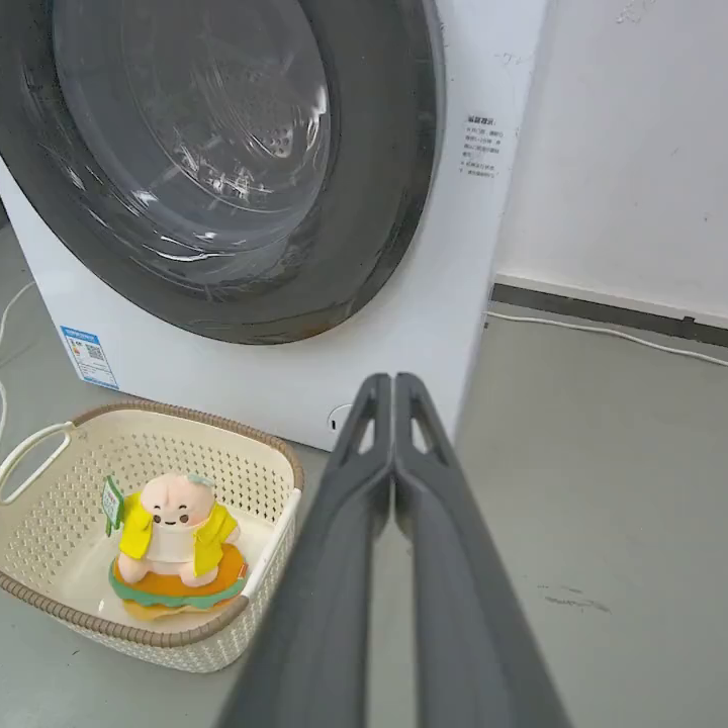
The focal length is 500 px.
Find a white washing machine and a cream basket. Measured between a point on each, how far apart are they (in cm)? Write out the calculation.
White washing machine: at (250, 148), depth ≈ 50.8 cm
Cream basket: at (39, 547), depth ≈ 53.9 cm
Gap in the image plane ≈ 49.0 cm
Depth gap = 53.9 − 50.8 = 3.1 cm
Straight-line distance = √(gap in the image plane² + depth gap²) = √(49.0² + 3.1²) = 49.1 cm
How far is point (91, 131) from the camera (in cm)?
52.7
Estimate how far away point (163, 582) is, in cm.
51.1
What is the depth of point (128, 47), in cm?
48.9
